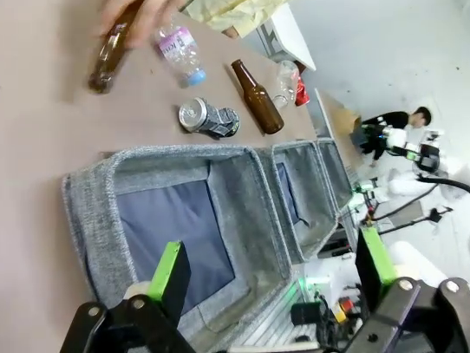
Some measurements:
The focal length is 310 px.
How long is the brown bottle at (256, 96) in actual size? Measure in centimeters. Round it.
19 centimeters.
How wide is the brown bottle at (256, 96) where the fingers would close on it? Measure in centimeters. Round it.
5 centimeters.
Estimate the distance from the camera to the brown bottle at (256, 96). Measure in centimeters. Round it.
69 centimeters.
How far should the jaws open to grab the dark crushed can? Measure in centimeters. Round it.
5 centimeters.
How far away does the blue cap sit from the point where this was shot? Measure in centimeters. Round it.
50 centimeters.
